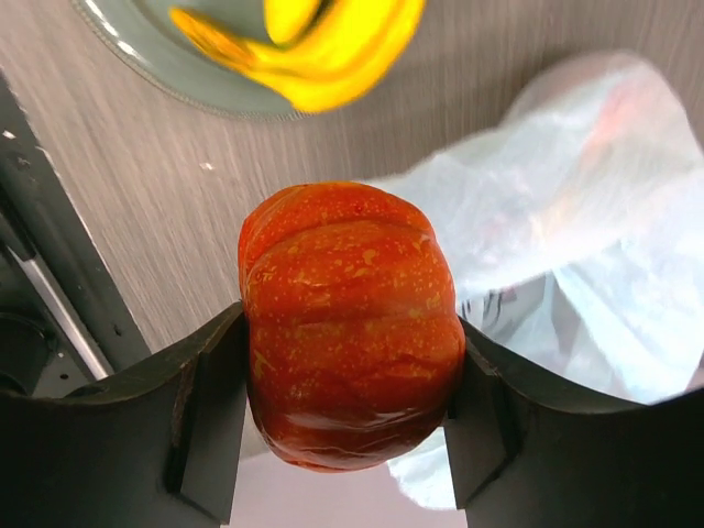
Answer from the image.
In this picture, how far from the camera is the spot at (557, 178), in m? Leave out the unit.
0.25
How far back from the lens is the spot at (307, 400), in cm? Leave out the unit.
9
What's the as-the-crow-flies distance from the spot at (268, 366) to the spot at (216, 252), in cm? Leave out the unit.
27
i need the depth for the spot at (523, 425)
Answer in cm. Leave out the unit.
7
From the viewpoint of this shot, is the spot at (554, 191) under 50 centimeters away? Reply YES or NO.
YES.
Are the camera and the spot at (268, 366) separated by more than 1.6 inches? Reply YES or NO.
YES.
